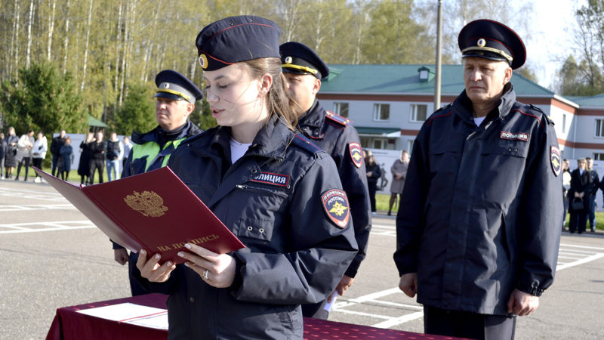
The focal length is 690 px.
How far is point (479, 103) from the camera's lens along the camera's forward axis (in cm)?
354

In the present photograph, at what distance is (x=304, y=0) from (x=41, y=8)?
1993cm

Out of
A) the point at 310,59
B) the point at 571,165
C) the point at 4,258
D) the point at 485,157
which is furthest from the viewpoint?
the point at 571,165

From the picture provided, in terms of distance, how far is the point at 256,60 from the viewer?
7.61 ft

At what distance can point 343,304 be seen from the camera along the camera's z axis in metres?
7.48

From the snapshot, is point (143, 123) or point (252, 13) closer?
point (143, 123)

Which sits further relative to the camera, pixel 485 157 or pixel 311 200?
pixel 485 157

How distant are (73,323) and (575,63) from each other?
61.2m

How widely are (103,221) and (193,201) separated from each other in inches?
17.0

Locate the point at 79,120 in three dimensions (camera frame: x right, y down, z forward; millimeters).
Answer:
(-12490, -2778, 38938)

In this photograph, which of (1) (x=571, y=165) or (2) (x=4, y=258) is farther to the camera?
(1) (x=571, y=165)

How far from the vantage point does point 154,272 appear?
216 centimetres

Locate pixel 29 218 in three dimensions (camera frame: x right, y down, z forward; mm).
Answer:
(-5352, 955, 13594)

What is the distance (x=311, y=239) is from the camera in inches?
87.0

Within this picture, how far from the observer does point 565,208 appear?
21.6 meters

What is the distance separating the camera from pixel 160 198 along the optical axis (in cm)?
195

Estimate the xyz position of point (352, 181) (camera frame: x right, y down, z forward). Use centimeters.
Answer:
(31, 7, 418)

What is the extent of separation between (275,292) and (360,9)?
6421cm

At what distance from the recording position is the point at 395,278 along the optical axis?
31.4 ft

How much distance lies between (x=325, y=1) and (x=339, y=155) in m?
57.8

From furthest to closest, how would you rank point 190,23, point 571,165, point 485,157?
1. point 190,23
2. point 571,165
3. point 485,157

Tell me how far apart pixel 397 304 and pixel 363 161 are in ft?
12.1

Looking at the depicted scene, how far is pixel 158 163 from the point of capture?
473cm
